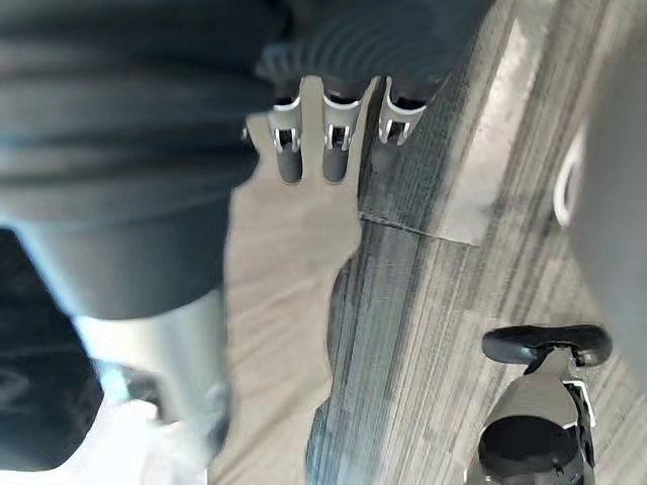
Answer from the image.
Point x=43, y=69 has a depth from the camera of 38 mm.
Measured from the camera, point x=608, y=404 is 538 mm away.
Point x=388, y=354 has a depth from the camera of 712 mm.
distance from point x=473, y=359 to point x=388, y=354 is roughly 177 mm
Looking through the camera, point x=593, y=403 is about 548 mm away.
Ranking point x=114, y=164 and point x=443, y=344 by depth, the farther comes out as point x=443, y=344.
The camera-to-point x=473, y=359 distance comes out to 626 mm.
